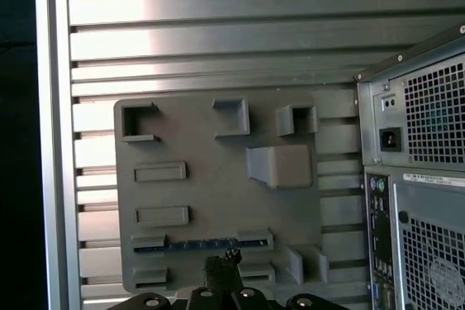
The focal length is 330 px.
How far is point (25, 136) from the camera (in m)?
1.164
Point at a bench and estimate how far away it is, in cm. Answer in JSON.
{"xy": [225, 23], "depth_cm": 36.7}
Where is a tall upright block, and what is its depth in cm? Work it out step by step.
Location: (279, 164)
Endpoints: (278, 146), (280, 188)
Size in the image = sqrt((280 - 278)^2 + (188 - 146)^2) = 42 px
Real size ≈ 2.8 cm
Depth = focal length * real size / size in the image = 330 * 2.8 / 42 = 22.0 cm
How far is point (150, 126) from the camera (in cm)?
35.7
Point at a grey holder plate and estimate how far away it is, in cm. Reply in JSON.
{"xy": [209, 187], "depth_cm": 35.4}
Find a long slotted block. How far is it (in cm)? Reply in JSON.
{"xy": [149, 243], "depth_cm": 32.8}
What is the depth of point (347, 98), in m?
0.365
